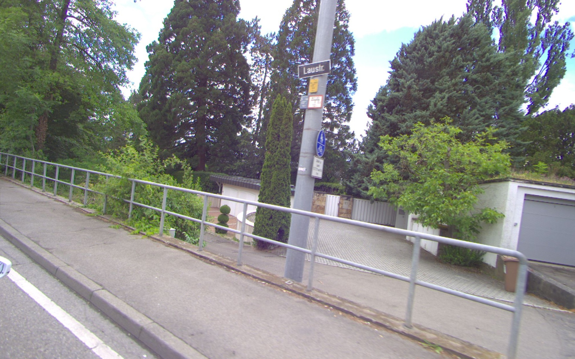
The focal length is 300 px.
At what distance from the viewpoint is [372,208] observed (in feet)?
66.6

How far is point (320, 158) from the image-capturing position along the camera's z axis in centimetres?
458

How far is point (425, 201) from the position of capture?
35.7ft

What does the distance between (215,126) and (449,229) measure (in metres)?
27.6

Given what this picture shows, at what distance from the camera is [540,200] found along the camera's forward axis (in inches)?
387

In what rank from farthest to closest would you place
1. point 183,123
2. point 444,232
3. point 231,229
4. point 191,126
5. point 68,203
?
point 191,126
point 183,123
point 231,229
point 444,232
point 68,203

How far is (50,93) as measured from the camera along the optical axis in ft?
42.7

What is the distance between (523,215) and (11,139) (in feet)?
67.2

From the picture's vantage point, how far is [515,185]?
9591mm

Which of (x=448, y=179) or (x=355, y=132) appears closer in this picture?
(x=448, y=179)

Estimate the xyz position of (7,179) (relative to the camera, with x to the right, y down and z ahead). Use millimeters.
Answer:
(-11885, -337, 12460)

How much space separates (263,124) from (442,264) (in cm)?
1995

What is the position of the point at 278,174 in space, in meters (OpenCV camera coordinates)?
(-0.38, -0.48, 11.42)

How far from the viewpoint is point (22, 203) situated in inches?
303

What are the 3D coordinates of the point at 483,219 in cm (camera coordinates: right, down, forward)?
(691, 110, 1049)

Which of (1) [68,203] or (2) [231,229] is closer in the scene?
(1) [68,203]

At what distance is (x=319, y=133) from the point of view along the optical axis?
15.1 ft

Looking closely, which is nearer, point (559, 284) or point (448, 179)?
point (559, 284)

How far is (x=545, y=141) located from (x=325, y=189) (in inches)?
593

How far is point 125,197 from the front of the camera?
689cm

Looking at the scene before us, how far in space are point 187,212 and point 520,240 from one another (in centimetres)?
1070

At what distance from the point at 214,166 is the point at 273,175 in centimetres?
1994

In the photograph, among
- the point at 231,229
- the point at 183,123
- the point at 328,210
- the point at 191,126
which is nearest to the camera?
the point at 231,229
